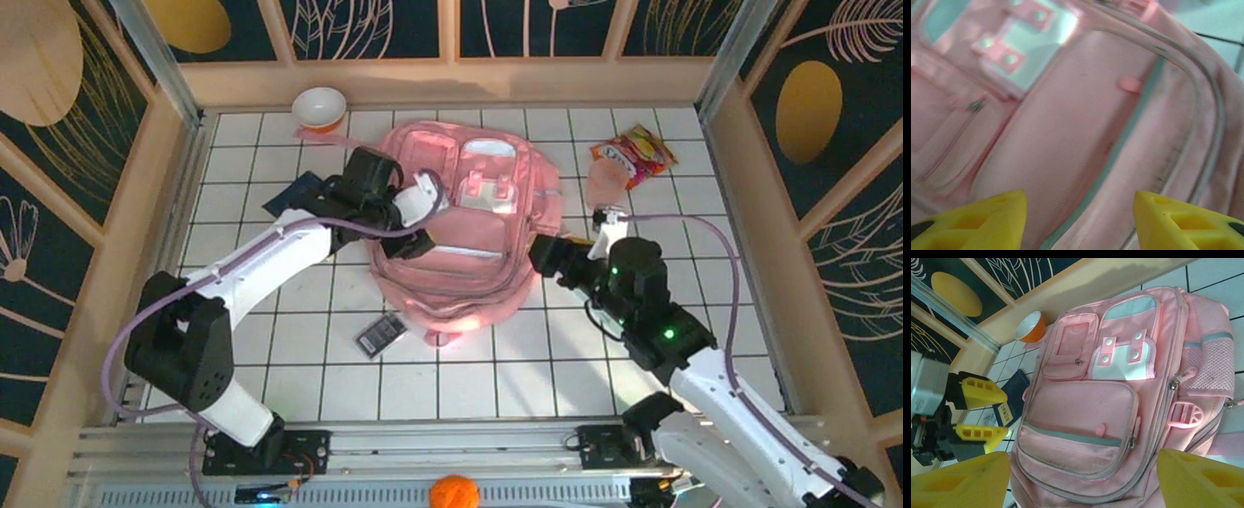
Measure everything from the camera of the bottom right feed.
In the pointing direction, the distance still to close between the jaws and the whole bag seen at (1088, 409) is two hundred millimetres.
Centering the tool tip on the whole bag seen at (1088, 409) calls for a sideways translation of fourteen millimetres right.
